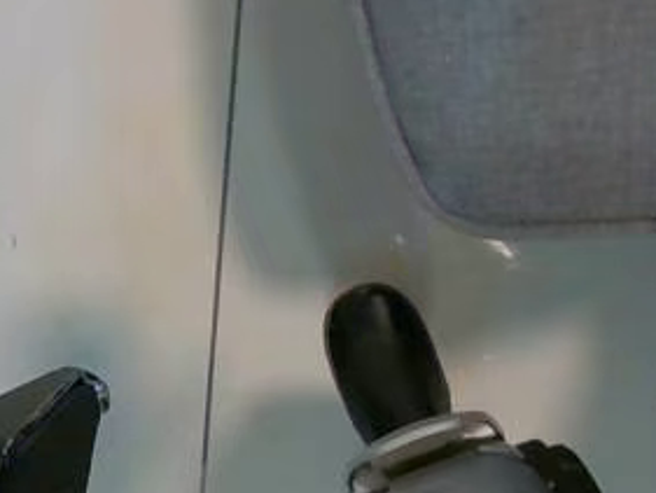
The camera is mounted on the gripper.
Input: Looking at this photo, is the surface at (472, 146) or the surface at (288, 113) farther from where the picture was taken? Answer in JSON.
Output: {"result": "surface at (288, 113)"}
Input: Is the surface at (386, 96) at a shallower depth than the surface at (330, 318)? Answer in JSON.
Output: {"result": true}
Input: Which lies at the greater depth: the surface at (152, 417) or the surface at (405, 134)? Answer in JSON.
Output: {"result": "surface at (152, 417)"}
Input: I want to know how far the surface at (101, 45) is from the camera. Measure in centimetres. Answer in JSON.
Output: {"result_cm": 62.7}
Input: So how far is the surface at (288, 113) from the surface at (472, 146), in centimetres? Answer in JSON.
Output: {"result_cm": 37.0}
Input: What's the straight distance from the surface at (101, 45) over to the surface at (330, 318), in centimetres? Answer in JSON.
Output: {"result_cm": 23.3}
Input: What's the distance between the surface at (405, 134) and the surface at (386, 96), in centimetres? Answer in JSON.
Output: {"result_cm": 1.2}
